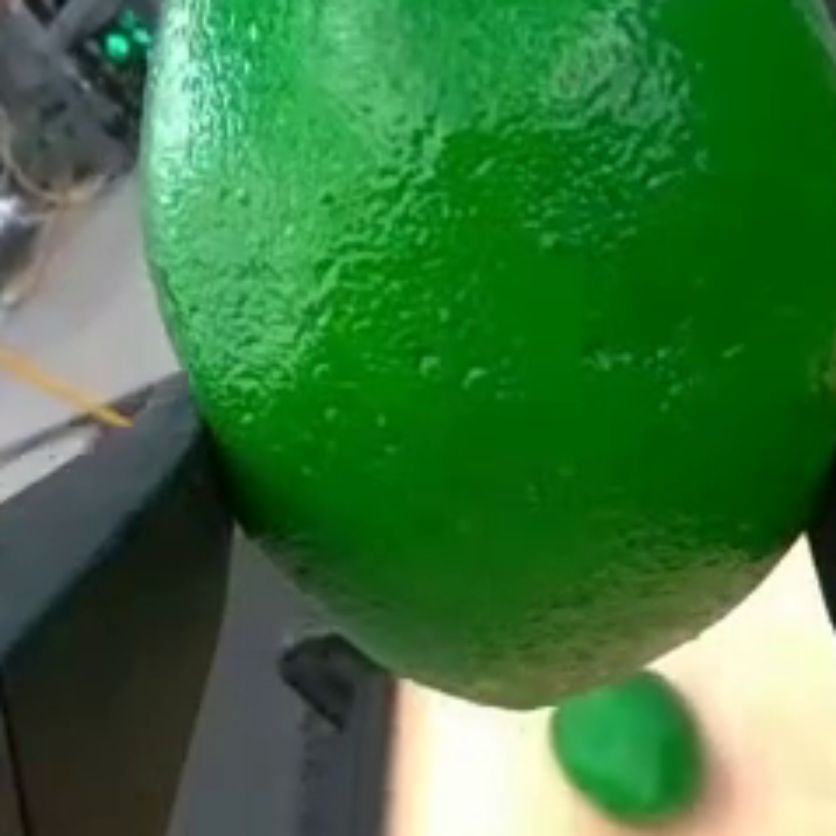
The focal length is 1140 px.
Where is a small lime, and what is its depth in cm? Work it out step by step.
Location: (624, 746)
Edges: (566, 780), (701, 731)
Apparent size = sqrt((701 - 566)^2 + (780 - 731)^2) = 144 px
True size ≈ 6.5 cm
Distance = focal length * true size / apparent size = 1140 * 6.5 / 144 = 51.5 cm
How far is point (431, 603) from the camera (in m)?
0.091
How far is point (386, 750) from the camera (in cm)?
63.7
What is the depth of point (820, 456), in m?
0.092
